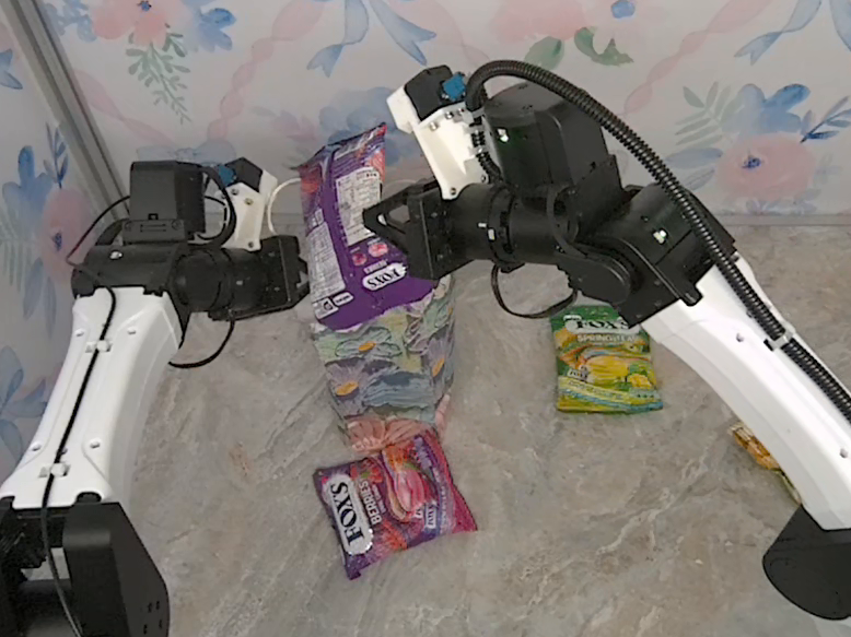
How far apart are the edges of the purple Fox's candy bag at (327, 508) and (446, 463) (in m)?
0.142
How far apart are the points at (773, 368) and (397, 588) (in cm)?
54.2
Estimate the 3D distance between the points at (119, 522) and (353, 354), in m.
0.399
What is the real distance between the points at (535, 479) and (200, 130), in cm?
67.0
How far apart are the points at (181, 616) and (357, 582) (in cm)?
18.7
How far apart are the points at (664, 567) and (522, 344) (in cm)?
33.6
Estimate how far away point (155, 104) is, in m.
1.113
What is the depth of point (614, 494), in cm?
95.6
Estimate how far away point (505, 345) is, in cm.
108.9
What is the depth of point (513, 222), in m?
0.568
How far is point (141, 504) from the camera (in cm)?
94.3
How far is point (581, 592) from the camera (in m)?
0.882
